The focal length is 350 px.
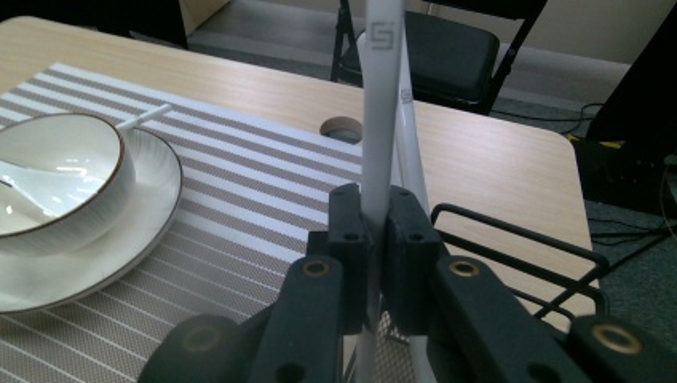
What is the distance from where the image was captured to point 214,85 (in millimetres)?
429

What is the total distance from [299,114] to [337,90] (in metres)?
0.066

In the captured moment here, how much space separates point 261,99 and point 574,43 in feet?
4.558

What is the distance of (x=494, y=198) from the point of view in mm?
329

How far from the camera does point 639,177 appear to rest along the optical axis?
117.6 cm

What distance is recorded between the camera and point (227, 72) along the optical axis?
1.470 feet

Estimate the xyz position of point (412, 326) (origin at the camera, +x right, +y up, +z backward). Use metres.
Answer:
(0.018, -0.032, -0.081)

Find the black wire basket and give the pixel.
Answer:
(518, 240)

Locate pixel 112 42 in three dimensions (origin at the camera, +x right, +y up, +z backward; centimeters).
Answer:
(-31.9, 21.0, -48.8)

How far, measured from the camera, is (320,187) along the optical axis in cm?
33.1

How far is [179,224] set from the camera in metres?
0.300

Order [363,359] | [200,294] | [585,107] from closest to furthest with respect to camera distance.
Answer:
[363,359]
[200,294]
[585,107]

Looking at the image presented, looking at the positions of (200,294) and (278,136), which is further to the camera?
(278,136)

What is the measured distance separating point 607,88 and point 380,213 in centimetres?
186.1

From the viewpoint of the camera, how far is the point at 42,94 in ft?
1.335

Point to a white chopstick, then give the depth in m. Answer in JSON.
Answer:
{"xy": [382, 120], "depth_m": 0.080}

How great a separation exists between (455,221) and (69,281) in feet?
1.022

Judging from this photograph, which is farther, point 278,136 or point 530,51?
point 530,51

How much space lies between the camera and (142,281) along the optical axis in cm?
26.6
